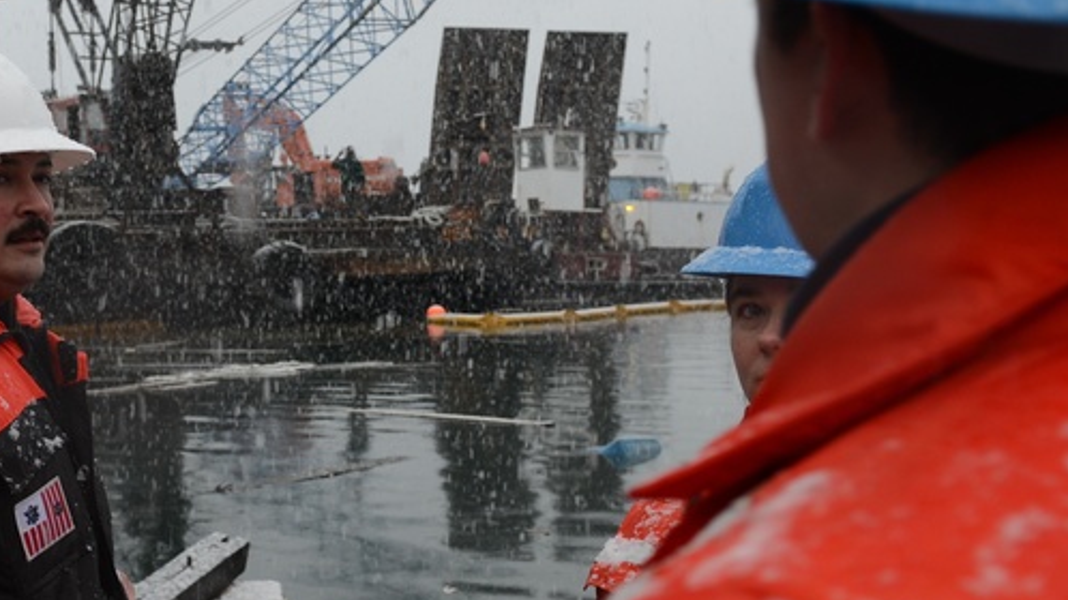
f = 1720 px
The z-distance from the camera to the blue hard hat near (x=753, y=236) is 2.13 m.
